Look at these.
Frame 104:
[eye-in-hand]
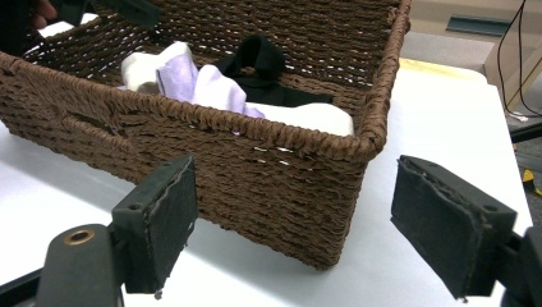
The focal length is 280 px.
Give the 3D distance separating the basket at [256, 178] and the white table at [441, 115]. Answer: approx. 271 millimeters
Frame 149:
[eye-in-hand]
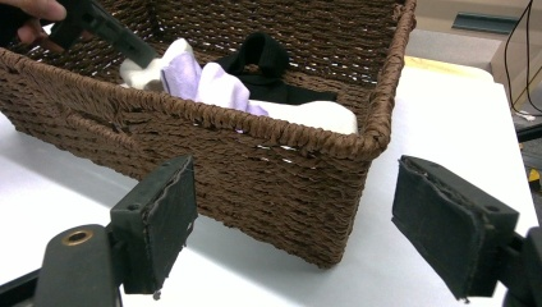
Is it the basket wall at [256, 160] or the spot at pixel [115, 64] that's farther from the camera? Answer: the spot at pixel [115, 64]
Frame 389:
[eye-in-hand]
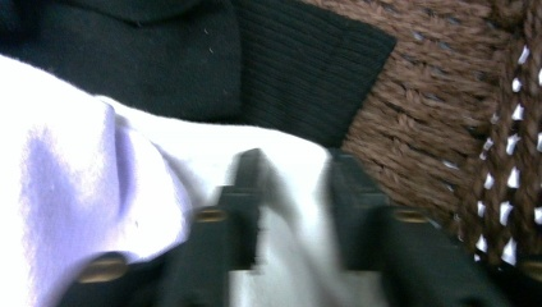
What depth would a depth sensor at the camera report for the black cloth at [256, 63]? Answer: approx. 106 millimeters
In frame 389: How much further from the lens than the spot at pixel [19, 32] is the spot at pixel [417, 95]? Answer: approx. 23 millimeters
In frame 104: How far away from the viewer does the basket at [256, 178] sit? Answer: approx. 154 millimeters
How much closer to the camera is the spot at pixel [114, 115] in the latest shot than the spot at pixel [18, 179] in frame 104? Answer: 183 millimeters
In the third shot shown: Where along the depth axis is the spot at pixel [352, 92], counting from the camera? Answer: approx. 104 millimeters
